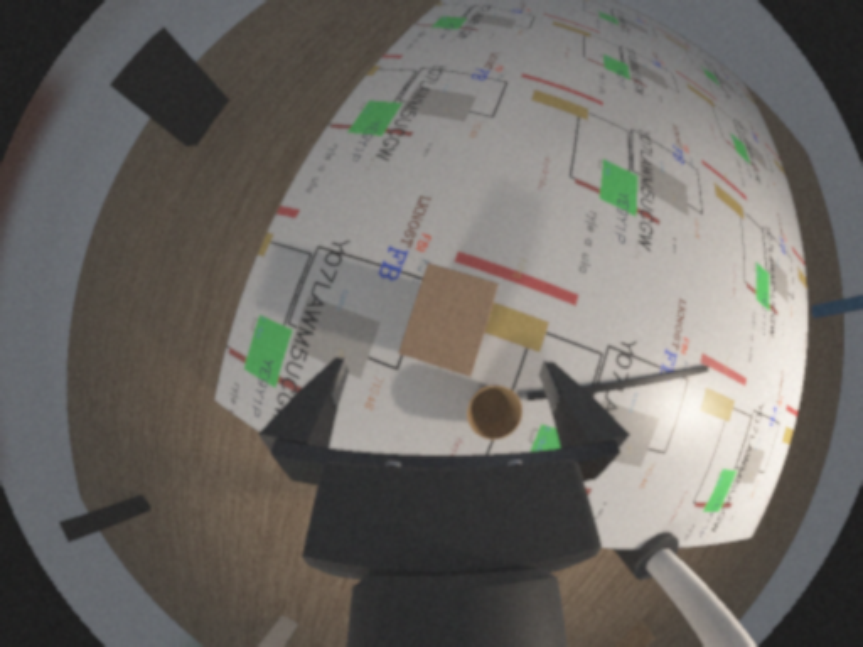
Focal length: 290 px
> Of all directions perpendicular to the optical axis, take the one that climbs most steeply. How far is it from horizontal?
8 deg
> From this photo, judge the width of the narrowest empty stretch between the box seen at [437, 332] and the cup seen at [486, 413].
2.1 centimeters
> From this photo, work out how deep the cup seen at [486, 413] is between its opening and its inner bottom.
4.1 centimeters
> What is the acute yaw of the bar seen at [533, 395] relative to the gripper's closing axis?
4 deg
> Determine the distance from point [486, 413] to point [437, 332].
13.5 centimeters
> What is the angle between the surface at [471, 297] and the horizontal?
0 deg
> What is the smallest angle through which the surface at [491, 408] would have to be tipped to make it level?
0 deg
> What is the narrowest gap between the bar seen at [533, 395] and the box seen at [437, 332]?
7.2 centimeters
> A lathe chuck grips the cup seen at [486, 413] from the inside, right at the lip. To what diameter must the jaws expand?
5.1 centimeters
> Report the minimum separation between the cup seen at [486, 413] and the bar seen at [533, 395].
1.9 centimeters
